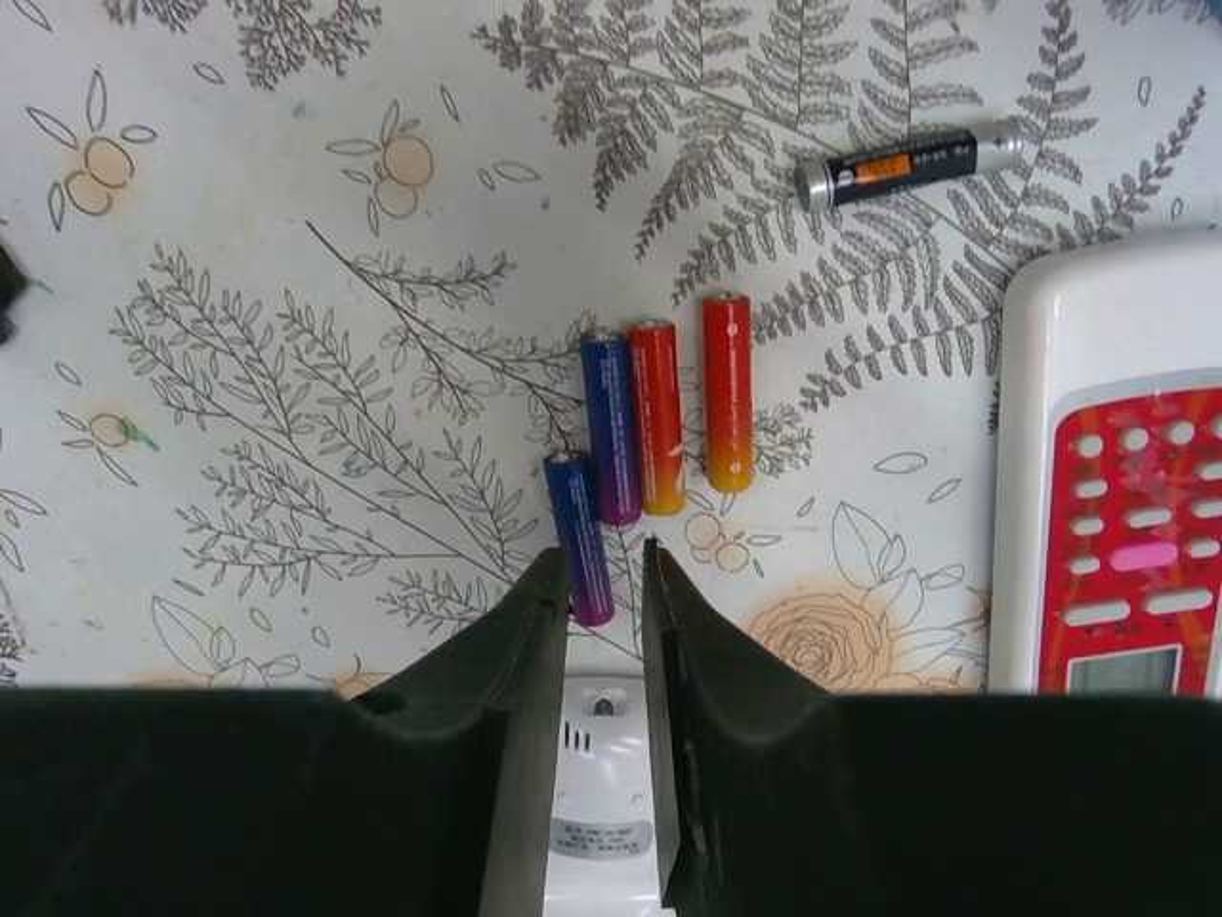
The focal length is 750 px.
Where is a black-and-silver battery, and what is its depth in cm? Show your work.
Position in the image: (913, 163)
Edge pixels: (796, 188), (1025, 144)
Size in the image = sqrt((1025 - 796)^2 + (188 - 144)^2) = 233 px
Real size ≈ 4.5 cm
Distance from the camera = focal length * real size / size in the image = 750 * 4.5 / 233 = 14.5 cm
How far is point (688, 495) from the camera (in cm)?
17.9
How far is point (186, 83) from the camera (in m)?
0.146
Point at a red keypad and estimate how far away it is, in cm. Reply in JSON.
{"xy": [1117, 516], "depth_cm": 16.4}
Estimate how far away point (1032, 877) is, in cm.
2.9
